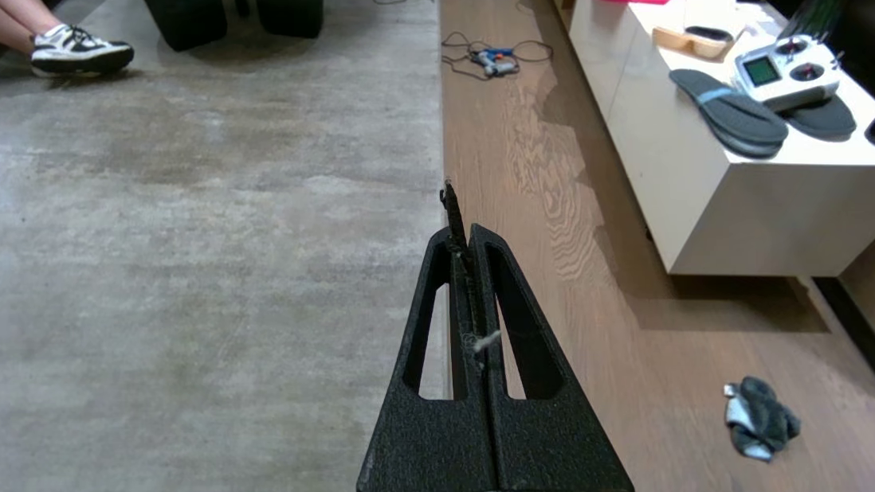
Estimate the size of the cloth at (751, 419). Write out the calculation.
Actual span ≈ 11.3 cm
Opposite edges: (730, 438), (776, 398)
Span in pixels = √((776 − 730)² + (438 − 398)²) = 61 px
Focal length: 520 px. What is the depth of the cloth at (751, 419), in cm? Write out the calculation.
Depth = focal length × actual span / span in pixels = 520 × 11.3 / 61 = 96.3 cm
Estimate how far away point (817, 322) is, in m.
1.16
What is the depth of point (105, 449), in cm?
93.2
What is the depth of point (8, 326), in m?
1.09
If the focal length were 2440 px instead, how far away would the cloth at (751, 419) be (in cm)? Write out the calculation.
Depth = focal length × actual span / span in pixels = 2440 × 11.3 / 61 = 452.0 cm
